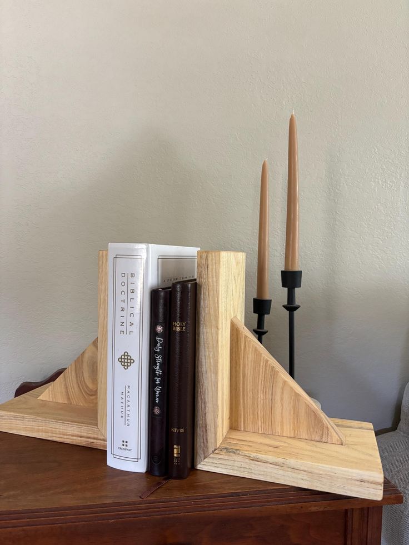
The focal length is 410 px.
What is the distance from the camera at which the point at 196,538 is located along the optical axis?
47cm

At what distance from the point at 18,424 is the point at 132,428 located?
214 millimetres

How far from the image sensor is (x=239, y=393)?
0.55m

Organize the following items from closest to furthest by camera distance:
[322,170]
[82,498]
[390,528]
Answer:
[82,498] < [390,528] < [322,170]

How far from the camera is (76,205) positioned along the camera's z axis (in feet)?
2.99

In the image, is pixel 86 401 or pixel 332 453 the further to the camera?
pixel 86 401

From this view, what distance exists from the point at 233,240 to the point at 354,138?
13.4 inches

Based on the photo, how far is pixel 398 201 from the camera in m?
0.88

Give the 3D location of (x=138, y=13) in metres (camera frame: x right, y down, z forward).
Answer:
(-0.14, -0.57, 0.89)

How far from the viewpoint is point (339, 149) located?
34.7 inches

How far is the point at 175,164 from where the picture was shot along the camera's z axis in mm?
908

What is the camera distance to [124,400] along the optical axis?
20.1 inches

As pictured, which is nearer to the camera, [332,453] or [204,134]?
[332,453]

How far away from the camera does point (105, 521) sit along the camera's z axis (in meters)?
0.44

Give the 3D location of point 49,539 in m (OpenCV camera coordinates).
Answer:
(-0.17, 0.29, 0.45)

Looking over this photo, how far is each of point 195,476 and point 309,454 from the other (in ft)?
0.46

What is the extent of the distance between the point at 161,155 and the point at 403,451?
78 cm

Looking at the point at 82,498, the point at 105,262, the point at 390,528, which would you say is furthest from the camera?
the point at 390,528

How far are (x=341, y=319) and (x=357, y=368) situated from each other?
0.38 feet

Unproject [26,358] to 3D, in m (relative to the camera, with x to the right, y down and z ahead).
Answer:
(-0.40, 0.19, 0.92)

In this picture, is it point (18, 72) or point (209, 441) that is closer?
point (209, 441)

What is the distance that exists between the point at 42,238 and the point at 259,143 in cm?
52

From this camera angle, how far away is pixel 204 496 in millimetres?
458
